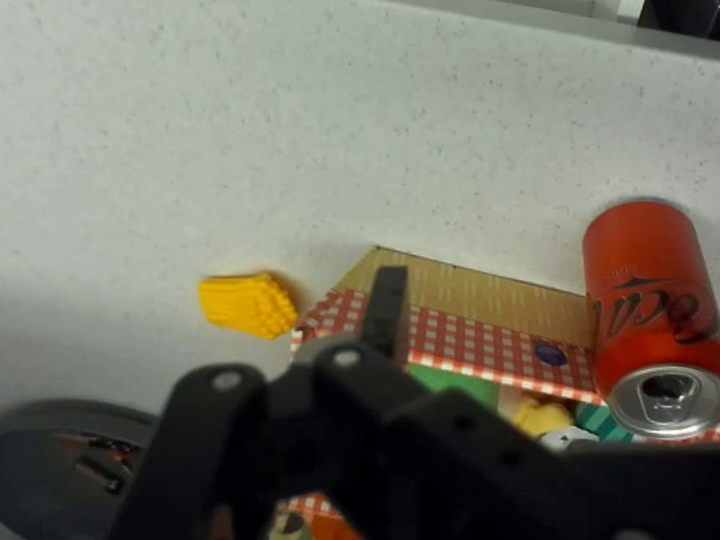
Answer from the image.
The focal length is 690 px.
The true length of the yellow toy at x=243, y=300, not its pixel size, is 6.0 cm.
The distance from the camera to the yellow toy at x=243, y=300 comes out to 44.5 cm.
